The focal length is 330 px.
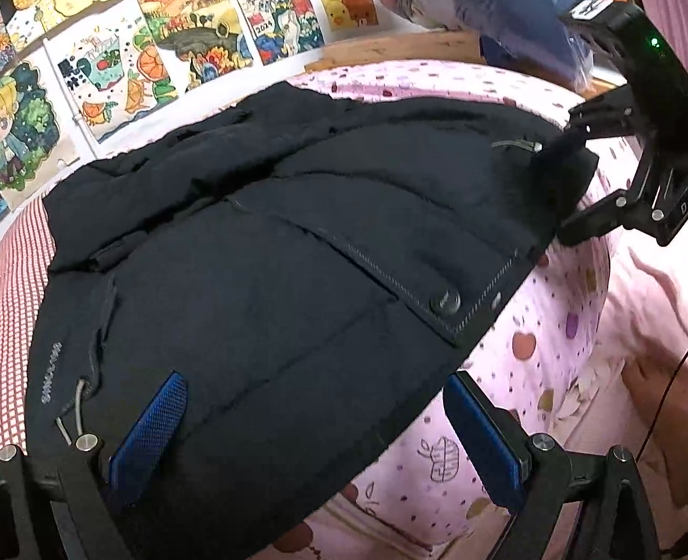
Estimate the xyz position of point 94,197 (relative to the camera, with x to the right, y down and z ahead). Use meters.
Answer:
(-0.336, -0.114, 0.337)

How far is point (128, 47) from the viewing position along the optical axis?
0.55 m

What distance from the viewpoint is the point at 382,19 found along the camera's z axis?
3.244 feet

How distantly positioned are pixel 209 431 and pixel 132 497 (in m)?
0.05

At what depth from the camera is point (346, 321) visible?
0.14 metres

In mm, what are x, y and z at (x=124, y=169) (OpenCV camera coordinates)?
(-345, -179, 412)

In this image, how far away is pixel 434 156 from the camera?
22.1cm

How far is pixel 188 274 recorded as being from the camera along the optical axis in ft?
0.52

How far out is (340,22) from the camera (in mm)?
904

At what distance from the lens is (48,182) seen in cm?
56.1

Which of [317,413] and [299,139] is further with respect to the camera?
[299,139]

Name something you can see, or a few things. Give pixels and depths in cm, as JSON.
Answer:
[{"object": "pink quilt", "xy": [557, 316], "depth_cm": 18.4}, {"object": "dark jacket", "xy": [266, 242], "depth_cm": 17.4}]

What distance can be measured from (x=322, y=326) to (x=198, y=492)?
0.269 ft

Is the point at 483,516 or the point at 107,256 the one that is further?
the point at 107,256

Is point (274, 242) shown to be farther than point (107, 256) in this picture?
No

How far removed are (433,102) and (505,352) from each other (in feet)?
1.03

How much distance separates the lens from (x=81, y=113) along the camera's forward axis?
550 mm
